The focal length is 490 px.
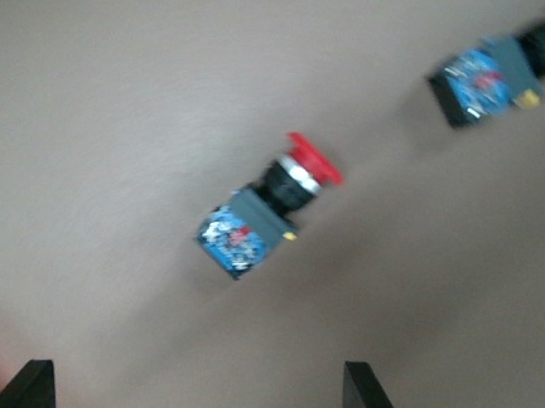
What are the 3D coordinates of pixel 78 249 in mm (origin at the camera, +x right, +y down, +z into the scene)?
(-112, 27, 276)

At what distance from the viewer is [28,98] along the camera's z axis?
26.7 cm

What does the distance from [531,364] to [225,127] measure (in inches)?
8.70

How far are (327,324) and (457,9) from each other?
0.627ft

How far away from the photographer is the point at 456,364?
0.291 metres

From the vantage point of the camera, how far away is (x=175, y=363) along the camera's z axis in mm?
284

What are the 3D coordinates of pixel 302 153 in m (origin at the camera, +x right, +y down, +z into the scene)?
(0.014, -0.026, 0.248)

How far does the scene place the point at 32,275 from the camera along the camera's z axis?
275mm

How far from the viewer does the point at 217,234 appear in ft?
0.825

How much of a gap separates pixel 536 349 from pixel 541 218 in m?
0.075

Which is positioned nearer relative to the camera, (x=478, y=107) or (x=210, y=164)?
(x=478, y=107)

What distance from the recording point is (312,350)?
0.288 meters

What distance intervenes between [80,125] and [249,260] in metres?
0.123

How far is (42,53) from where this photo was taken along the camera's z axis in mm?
265

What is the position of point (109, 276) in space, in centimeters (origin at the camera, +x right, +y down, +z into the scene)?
(-9.5, 4.2, 27.8)

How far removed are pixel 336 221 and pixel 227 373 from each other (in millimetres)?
109

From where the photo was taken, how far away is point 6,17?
0.859 feet

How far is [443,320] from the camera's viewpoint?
0.948ft

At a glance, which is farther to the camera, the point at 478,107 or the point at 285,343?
the point at 285,343

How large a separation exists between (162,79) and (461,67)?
0.518ft
